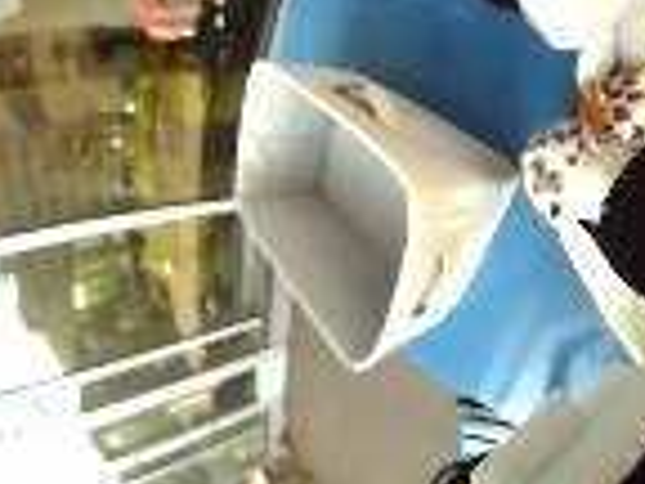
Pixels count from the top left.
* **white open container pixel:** (369, 203)
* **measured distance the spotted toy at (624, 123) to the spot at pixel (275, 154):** 18.5 inches.
